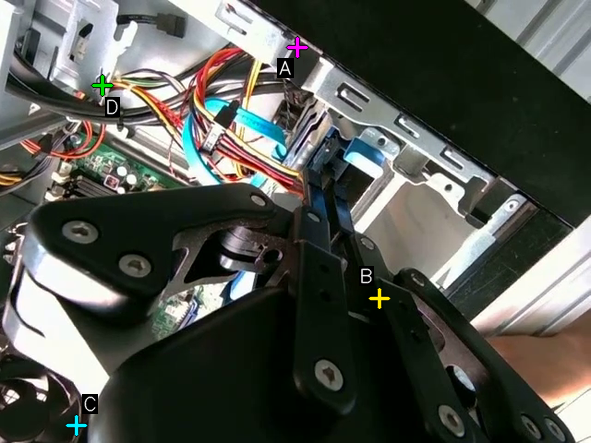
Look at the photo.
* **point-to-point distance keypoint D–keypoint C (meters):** 0.306
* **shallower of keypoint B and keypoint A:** keypoint B
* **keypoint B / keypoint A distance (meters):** 0.085
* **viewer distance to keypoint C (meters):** 0.335
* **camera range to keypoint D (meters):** 0.231
